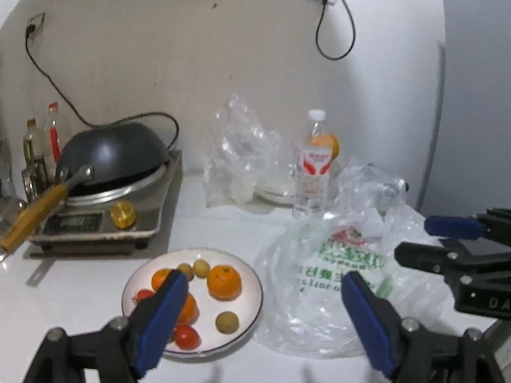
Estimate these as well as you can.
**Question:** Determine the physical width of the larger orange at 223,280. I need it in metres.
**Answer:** The larger orange at 223,280 measures 0.04m across.

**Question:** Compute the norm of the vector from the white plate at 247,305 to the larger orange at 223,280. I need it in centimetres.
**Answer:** The straight-line distance between the white plate at 247,305 and the larger orange at 223,280 is 4cm.

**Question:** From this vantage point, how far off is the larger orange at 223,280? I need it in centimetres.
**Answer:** The larger orange at 223,280 sits 29cm from the camera.

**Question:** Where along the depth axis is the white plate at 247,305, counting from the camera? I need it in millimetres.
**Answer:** The white plate at 247,305 is at a depth of 286mm.

